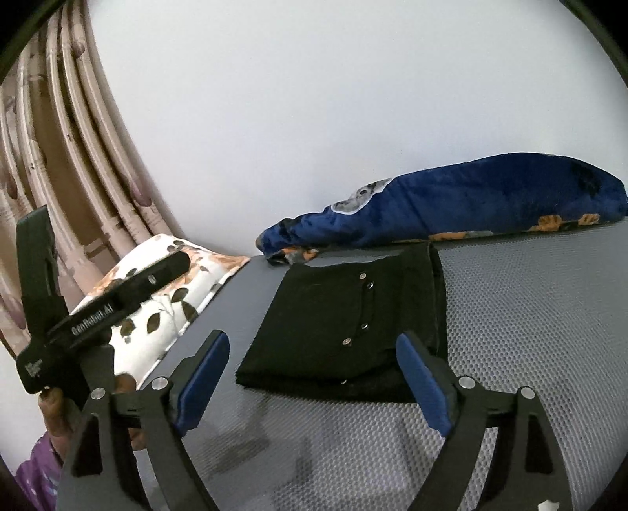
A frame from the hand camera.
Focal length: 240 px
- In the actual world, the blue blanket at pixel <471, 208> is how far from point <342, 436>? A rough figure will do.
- 0.37 metres
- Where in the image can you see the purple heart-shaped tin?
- Not in the image
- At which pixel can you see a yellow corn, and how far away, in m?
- Can't see any yellow corn
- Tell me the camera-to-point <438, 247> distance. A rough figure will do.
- 0.39 metres
